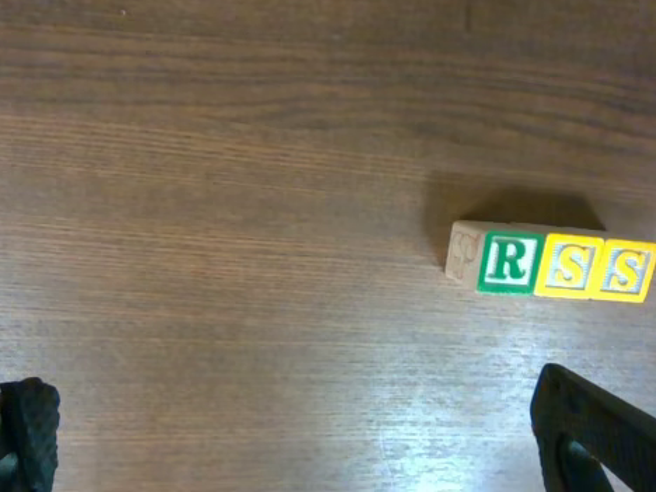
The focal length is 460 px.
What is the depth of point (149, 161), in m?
0.210
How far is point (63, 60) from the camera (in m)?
0.197
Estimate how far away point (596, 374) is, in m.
0.266
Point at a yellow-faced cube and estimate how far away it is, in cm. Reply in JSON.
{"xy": [627, 261], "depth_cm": 21.7}
